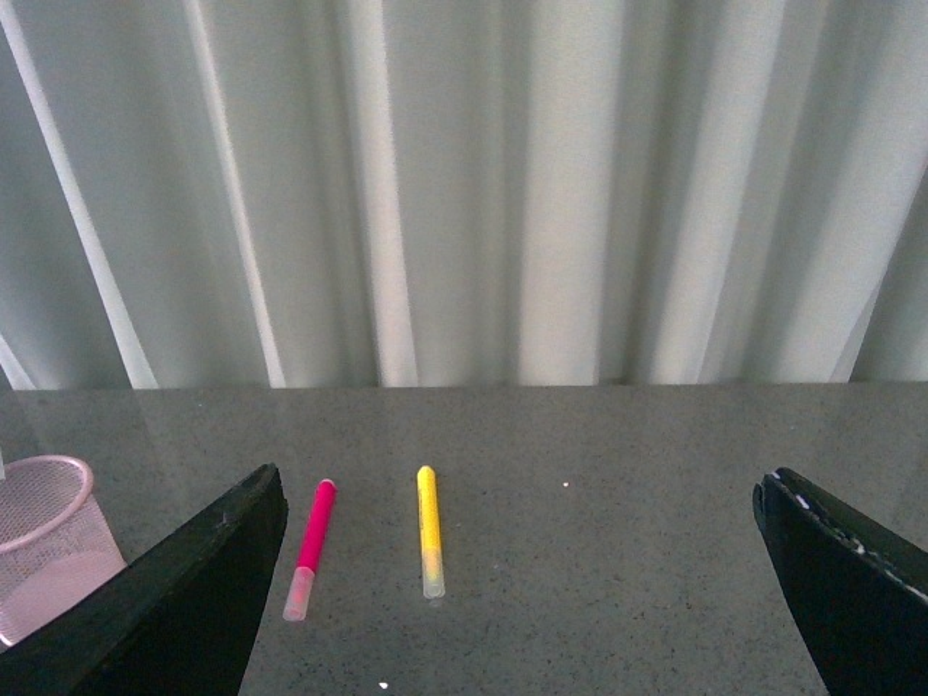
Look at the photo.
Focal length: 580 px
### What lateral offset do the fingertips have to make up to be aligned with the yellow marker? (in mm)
37 mm to the left to line up with the yellow marker.

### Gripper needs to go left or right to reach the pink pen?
Confirmed: left.

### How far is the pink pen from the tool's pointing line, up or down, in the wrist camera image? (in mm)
283 mm down in the wrist view.

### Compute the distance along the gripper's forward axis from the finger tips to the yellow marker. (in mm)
About 250 mm, forward only.

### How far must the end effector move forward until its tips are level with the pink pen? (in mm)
Around 221 mm to go.

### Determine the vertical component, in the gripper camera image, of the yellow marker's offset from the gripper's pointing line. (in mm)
282 mm down in the tool frame.

